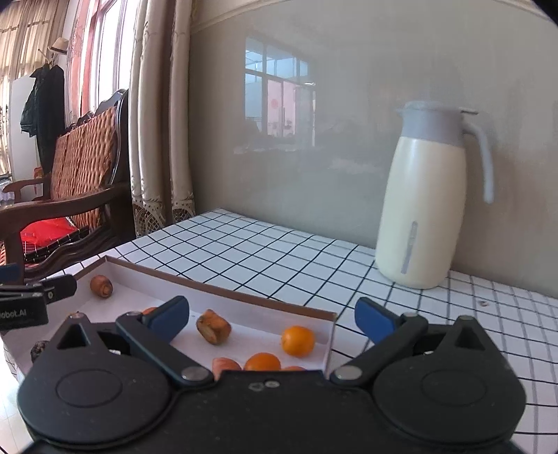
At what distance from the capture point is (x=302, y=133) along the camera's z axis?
1.639 feet

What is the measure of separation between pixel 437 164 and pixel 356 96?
0.22m

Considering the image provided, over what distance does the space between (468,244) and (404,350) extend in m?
0.43

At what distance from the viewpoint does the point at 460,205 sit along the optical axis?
0.30 m

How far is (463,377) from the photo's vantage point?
46 millimetres

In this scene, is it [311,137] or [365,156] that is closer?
[365,156]

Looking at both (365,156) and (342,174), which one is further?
(342,174)

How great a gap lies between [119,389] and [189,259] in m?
0.40

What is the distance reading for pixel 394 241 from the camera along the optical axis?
0.35 metres

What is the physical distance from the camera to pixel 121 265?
31.8cm

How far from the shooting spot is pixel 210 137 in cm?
64.6

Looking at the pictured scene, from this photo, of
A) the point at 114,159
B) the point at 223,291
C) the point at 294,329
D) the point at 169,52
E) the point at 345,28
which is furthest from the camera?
the point at 114,159

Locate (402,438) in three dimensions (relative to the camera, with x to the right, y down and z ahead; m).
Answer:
(0.025, 0.039, 0.034)

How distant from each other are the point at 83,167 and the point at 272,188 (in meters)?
0.88

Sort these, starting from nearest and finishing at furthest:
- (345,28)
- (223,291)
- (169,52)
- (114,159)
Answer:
(223,291), (345,28), (169,52), (114,159)

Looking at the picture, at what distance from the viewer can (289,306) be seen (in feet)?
0.83

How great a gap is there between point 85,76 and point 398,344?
219.2cm

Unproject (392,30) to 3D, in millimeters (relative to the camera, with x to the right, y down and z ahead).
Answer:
(217, -376, 322)

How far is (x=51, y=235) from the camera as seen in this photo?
2.394 feet

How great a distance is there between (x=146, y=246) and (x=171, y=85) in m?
0.42

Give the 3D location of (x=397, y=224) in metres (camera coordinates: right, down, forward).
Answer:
(0.175, -0.019, 0.338)

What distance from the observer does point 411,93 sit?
353mm
